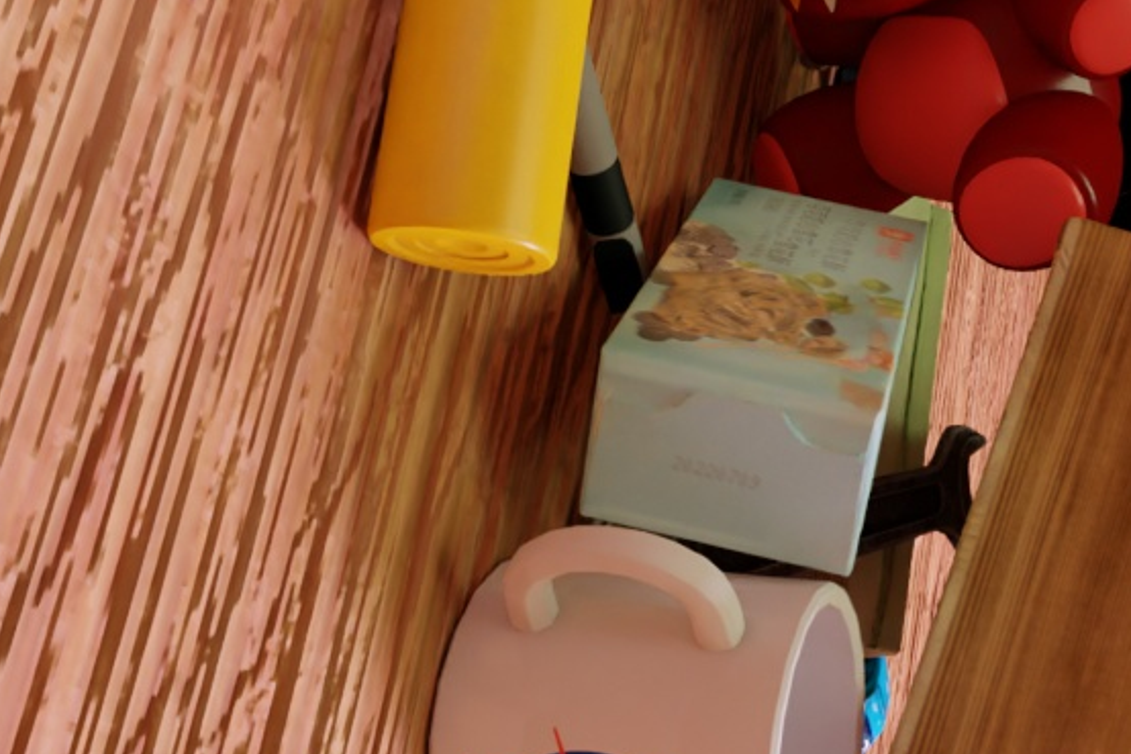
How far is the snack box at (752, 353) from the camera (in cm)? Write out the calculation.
Edge pixels: (785, 192), (705, 546)
True size ≈ 10.7 cm
Size in the image = √((785 − 705)² + (546 − 192)²) = 363 px
Focal length ≈ 1870 px
Distance from the camera = focal length × true size ÷ size in the image = 1870 × 10.7 ÷ 363 = 55.1 cm
